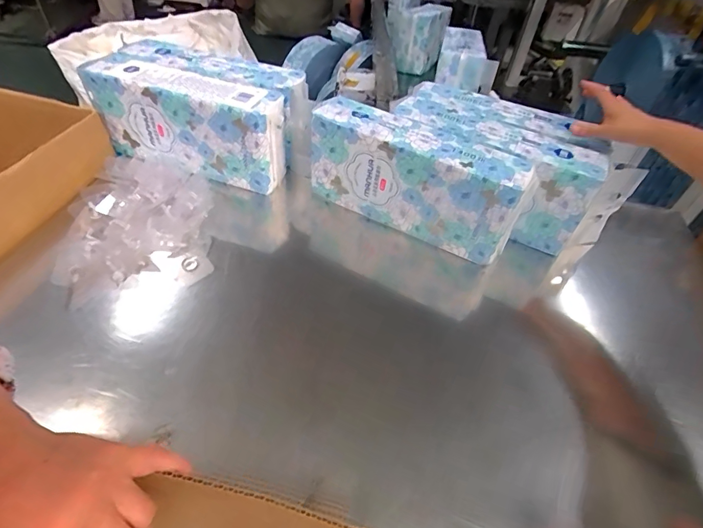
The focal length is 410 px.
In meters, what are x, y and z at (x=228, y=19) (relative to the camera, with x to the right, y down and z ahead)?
(-0.635, -1.260, 2.114)

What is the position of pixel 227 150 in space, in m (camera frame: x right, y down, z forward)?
(-0.212, -0.192, 0.696)

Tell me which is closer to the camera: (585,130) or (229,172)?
(585,130)

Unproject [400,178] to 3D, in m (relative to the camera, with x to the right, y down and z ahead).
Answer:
(0.077, -0.134, 0.644)

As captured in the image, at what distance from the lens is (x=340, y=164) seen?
0.686 m

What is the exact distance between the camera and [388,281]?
81.1 cm

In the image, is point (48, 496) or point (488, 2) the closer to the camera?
point (48, 496)

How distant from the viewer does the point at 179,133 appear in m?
0.697

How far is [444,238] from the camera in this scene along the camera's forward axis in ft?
2.223

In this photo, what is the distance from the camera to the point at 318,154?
2.289 feet

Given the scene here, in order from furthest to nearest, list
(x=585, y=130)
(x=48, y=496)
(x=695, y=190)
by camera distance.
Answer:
(x=695, y=190), (x=585, y=130), (x=48, y=496)

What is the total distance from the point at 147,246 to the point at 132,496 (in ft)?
1.408

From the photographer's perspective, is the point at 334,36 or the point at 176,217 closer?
the point at 176,217

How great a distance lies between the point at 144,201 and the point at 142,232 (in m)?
0.057

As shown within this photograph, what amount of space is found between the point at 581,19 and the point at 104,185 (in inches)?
96.54

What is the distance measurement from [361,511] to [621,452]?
1.567 ft

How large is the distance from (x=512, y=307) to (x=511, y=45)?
2.166 meters

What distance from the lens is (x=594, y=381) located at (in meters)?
0.721

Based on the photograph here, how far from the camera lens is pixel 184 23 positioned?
2104 mm

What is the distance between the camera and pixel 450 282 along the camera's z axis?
73.1 cm

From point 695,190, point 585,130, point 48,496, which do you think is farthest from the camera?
point 695,190

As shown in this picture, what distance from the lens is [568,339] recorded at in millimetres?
747

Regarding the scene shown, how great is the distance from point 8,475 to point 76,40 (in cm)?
224.8
